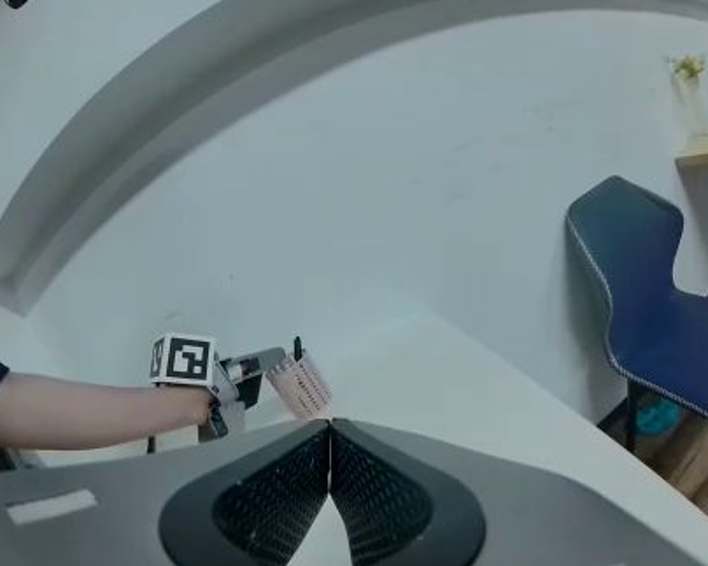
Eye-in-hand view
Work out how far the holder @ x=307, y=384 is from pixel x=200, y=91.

approx. 66.0 centimetres

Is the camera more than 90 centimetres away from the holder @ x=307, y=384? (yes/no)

no

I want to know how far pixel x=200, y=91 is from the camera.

approx. 46.8 centimetres

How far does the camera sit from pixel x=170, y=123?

approx. 47.4 centimetres

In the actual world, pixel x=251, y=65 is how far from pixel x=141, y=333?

approx. 68.1 centimetres

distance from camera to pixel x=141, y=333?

approx. 53.3 centimetres

